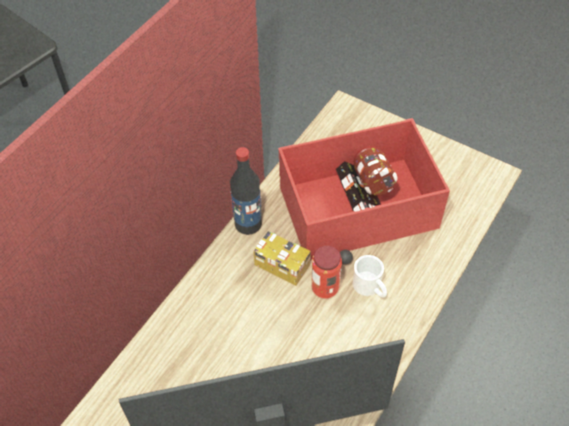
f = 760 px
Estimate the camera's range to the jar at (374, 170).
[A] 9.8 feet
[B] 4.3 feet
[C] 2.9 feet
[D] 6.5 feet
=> D
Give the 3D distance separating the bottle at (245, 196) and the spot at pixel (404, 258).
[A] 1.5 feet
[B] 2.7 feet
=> A
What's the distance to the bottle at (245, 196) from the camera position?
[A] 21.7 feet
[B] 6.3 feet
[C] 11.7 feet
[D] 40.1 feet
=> B
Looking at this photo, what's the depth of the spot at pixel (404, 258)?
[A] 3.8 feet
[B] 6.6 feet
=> B
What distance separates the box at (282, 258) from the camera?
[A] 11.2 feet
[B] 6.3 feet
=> B
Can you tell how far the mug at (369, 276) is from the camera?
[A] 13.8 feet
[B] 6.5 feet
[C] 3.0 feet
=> B
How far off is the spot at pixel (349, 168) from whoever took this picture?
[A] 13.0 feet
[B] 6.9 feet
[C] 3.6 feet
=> B
